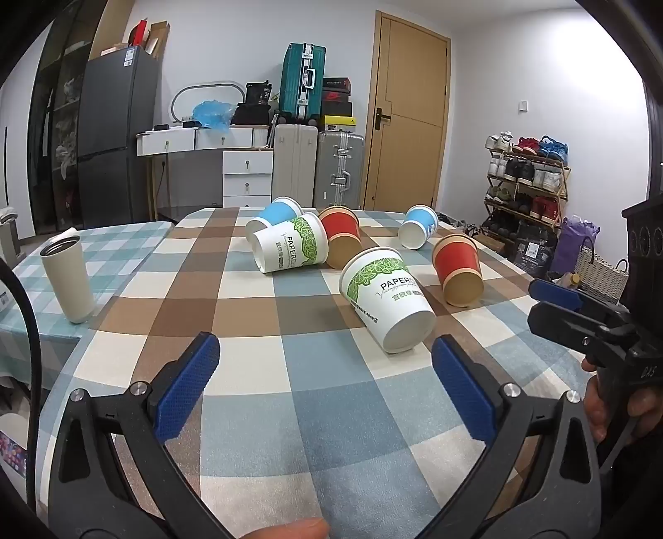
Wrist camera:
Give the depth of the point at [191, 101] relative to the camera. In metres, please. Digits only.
1.66

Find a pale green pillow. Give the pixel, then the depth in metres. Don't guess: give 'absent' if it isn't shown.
absent

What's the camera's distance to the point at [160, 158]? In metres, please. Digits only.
1.83

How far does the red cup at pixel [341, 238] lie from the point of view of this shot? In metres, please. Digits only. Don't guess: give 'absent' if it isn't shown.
0.34

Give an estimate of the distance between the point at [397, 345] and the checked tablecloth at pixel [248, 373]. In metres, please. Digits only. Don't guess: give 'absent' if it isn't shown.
0.13

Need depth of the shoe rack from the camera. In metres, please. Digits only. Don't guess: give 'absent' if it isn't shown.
1.37

